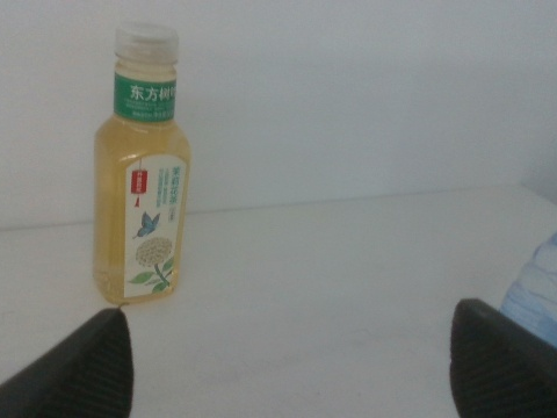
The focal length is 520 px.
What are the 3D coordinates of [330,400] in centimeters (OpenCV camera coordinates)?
(3.7, 13.7, 37.6)

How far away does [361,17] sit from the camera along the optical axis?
1.773ft

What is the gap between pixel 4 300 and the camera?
0.402 m

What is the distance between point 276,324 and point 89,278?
0.536 feet

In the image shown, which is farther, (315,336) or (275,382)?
(315,336)

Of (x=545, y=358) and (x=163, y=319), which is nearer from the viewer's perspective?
(x=545, y=358)

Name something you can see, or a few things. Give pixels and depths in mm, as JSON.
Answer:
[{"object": "tea bottle", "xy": [146, 173], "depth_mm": 361}]

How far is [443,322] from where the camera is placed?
48.6 centimetres

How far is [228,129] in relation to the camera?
1.765 feet

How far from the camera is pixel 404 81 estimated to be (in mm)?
609

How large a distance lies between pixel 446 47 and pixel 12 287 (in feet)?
1.683

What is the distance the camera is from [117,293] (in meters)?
0.407

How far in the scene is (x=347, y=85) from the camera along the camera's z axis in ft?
1.890

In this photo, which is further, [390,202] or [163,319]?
[390,202]

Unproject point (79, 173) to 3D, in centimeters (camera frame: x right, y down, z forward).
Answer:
(-18.6, -3.3, 49.3)

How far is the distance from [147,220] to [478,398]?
308mm

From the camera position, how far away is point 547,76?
716mm

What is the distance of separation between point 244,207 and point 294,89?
5.68 inches
